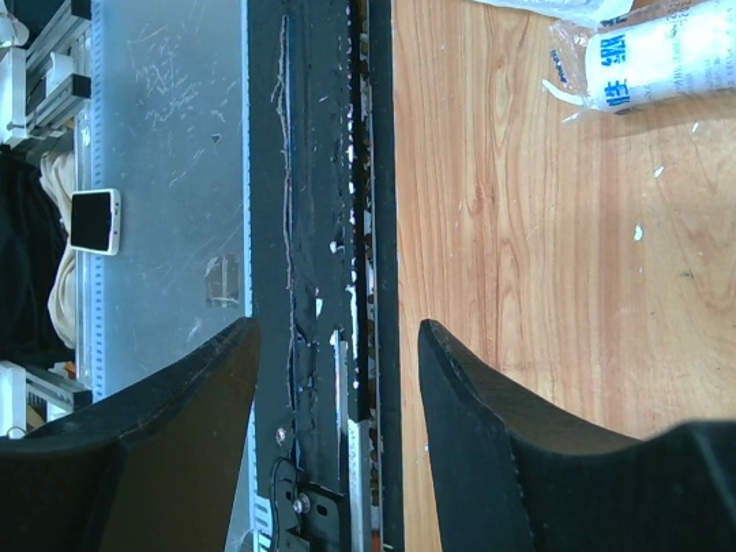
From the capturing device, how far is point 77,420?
8.0 cm

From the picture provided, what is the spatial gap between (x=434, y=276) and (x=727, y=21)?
0.174 meters

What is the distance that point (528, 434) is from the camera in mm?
74

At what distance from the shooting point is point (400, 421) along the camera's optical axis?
33.1 centimetres

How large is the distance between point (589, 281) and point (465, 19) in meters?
0.157

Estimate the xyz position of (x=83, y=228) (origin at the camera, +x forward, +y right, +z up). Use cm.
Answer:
(69.1, -37.6, 6.3)

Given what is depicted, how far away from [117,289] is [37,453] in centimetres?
64.1

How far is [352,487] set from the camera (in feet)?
1.169

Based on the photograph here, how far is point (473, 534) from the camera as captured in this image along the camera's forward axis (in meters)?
0.082

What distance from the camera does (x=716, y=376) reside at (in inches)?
8.16

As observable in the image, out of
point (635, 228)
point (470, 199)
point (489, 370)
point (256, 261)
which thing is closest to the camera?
point (489, 370)

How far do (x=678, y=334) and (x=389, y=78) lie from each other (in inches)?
8.67

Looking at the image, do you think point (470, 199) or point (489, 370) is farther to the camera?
point (470, 199)

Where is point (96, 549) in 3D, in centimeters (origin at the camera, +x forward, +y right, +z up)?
(6.3, -3.3, -3.3)

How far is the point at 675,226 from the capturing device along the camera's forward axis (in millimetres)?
216

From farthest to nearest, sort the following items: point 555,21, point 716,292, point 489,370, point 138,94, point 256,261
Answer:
point 138,94 > point 256,261 > point 555,21 > point 716,292 > point 489,370

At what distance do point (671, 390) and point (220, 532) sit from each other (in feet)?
0.617

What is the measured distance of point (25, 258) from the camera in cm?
106.4

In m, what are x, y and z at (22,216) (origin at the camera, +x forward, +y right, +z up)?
(1.095, -0.729, 0.127)

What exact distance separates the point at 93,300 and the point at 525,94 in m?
0.626

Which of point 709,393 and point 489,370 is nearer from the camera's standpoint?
point 489,370

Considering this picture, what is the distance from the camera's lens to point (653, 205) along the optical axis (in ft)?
0.727

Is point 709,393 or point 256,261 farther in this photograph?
point 256,261
